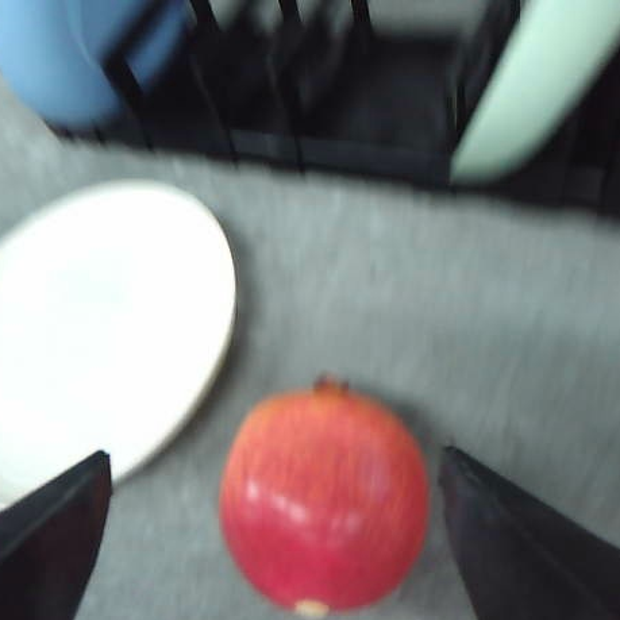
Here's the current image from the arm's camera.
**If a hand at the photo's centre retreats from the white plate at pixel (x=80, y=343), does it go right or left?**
right

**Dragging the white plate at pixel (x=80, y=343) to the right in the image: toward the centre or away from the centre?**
toward the centre

